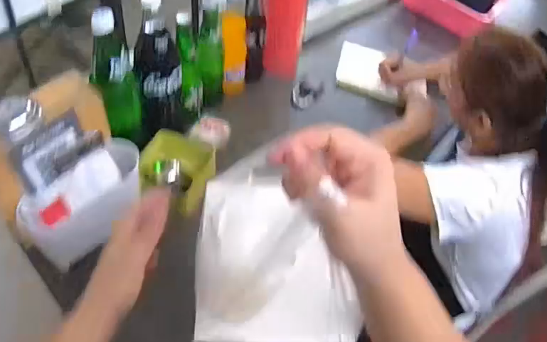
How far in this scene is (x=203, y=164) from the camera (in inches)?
27.83

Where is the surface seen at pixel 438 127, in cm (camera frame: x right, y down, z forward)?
(36.1, -9.9, 90.6)

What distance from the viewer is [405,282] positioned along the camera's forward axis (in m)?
0.30

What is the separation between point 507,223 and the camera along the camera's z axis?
2.305 feet

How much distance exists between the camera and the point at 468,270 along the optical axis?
78.5 centimetres

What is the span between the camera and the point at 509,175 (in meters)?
0.69

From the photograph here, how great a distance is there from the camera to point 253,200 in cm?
37.5

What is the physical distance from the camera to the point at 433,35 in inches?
50.96

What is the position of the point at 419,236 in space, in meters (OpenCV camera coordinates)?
(0.300, 0.129, 0.854)

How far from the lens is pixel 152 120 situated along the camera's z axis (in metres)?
0.69

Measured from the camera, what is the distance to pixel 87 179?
0.56 m
